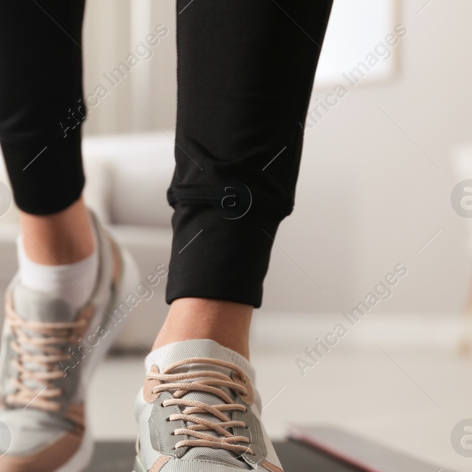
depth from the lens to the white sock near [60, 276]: 81.6 cm.
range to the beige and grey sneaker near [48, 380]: 79.8 cm.
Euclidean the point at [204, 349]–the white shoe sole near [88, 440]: 20.0 cm.
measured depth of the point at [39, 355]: 80.6 cm.
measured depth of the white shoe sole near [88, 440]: 80.9 cm.
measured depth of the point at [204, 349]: 64.0 cm.
